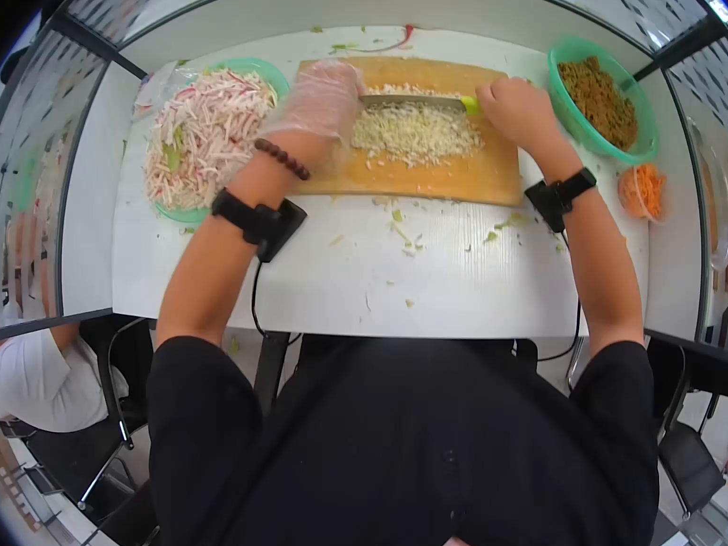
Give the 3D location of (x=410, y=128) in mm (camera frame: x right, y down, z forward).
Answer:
(54, -178, 321)

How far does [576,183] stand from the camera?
0.782 feet

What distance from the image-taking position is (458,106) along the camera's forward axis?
0.314 meters

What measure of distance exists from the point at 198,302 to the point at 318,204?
0.200 m

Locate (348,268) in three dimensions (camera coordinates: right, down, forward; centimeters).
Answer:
(-1.9, -0.5, 36.9)

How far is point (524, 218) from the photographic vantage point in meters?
0.349

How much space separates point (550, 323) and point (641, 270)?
223mm

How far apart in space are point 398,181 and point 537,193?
0.180m

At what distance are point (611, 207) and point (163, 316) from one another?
0.625 meters

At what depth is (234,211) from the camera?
0.781 feet

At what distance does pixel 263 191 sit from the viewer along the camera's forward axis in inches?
9.42

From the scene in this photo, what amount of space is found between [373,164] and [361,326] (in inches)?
8.09

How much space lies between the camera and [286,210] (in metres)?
0.298

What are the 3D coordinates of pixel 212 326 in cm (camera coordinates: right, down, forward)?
(-14.8, 4.9, 25.2)

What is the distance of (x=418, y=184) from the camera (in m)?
0.340

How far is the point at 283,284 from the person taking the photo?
0.378m

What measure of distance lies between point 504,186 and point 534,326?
0.200m

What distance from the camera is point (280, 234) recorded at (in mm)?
306
